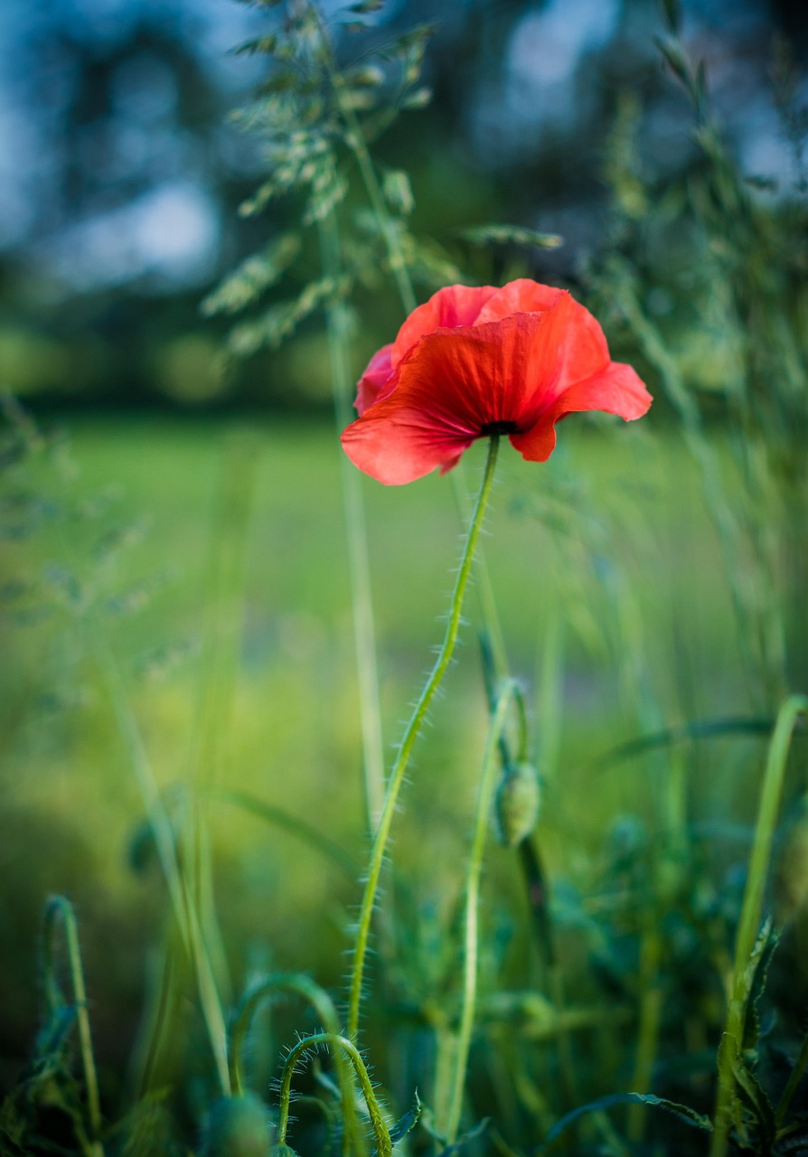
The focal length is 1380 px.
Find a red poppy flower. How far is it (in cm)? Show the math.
Location: (485, 380)
Edge pixels: (344, 430), (606, 343)
Span in pixels = √((606 - 344)² + (430 - 343)²) = 276 px
Real span ≈ 6.3 cm
Distance from the camera = focal length × real span / span in pixels = 1380 × 6.3 / 276 = 31.5 cm
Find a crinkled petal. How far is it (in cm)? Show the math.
Location: (454, 395)
Edge pixels: (357, 464), (556, 327)
Span in pixels = √((556 - 357)² + (464 - 327)²) = 242 px
Real span ≈ 5.4 cm
Distance from the camera = focal length × real span / span in pixels = 1380 × 5.4 / 242 = 30.8 cm
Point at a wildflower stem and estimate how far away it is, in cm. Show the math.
Location: (412, 736)
Edge pixels: (352, 1037), (495, 435)
Span in pixels = √((495 - 352)² + (1037 - 435)²) = 619 px
Real span ≈ 13.3 cm
Distance from the camera = focal length × real span / span in pixels = 1380 × 13.3 / 619 = 29.7 cm
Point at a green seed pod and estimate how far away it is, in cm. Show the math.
Location: (516, 803)
Edge pixels: (511, 847), (522, 763)
Span in pixels = √((522 - 511)² + (847 - 763)²) = 85 px
Real span ≈ 2.2 cm
Distance from the camera = focal length × real span / span in pixels = 1380 × 2.2 / 85 = 35.7 cm
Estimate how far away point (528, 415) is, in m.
0.321
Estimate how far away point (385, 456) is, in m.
0.319
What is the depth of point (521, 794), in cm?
35.2
